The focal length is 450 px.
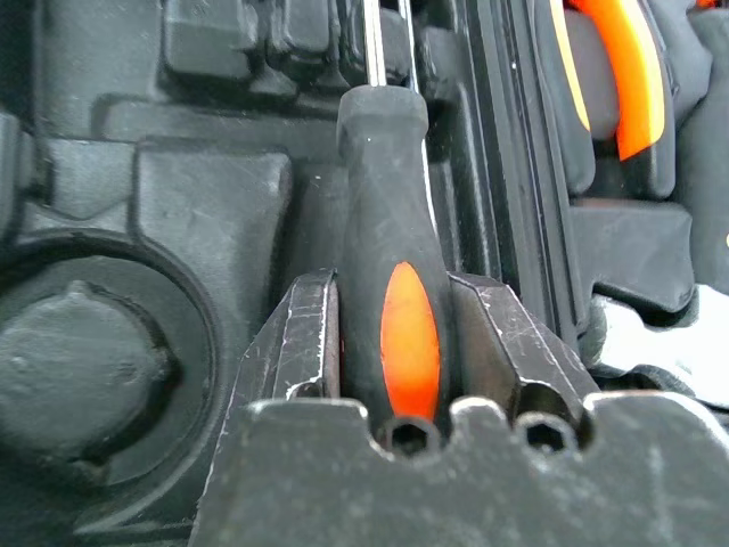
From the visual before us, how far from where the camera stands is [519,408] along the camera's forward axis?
6.1cm

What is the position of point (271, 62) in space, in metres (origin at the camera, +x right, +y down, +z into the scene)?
(-0.022, -0.052, 0.113)

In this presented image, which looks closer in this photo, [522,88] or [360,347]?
[360,347]

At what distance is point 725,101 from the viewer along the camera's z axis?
5.84 inches

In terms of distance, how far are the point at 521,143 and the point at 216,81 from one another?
0.079 meters

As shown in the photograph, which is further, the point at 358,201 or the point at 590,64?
the point at 590,64

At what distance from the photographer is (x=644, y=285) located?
0.128m

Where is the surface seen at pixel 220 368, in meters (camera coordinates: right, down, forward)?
(-0.026, 0.019, 0.085)

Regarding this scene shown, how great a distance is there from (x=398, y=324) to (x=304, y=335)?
0.017 metres

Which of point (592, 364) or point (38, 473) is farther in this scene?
point (592, 364)

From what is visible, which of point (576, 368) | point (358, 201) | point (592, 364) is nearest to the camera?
point (576, 368)

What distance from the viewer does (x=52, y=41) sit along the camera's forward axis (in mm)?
102

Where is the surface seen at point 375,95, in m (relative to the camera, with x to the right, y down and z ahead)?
(0.004, -0.036, 0.092)

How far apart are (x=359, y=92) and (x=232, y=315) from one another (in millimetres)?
52

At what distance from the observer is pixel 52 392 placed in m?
0.077

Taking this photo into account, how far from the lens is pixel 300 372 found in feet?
0.199

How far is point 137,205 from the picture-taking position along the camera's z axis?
0.087 m

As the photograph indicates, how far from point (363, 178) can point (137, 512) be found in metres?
0.072

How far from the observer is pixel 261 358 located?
0.213 ft

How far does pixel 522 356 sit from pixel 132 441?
0.229 ft

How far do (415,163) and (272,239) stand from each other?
0.111 ft

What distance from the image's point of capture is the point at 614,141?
0.145 meters

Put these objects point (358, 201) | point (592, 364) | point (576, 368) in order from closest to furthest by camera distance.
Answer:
1. point (576, 368)
2. point (358, 201)
3. point (592, 364)
